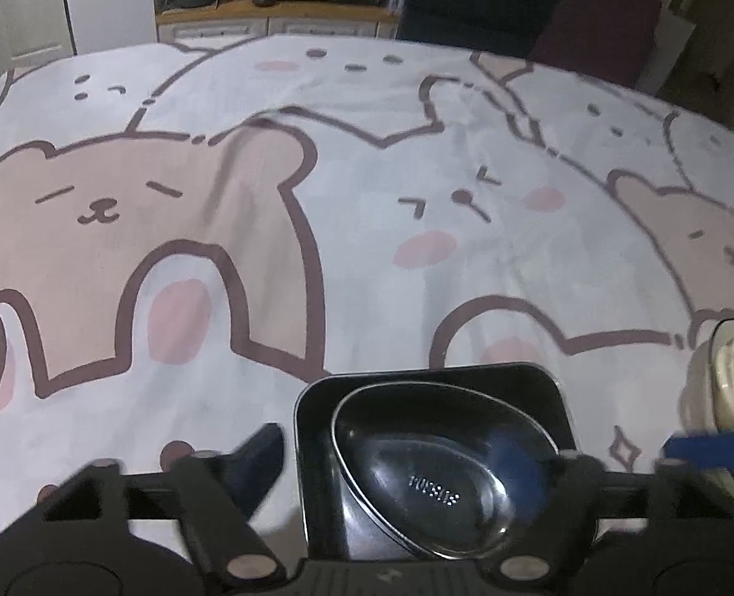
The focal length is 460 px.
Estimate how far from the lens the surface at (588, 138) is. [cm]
46.3cm
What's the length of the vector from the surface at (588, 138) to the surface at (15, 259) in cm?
57.1cm
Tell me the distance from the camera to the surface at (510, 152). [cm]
41.5cm
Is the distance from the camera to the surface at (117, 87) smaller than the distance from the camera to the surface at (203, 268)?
nope
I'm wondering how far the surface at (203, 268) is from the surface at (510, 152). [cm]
29.9cm
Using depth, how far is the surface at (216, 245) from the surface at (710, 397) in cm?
35.7cm
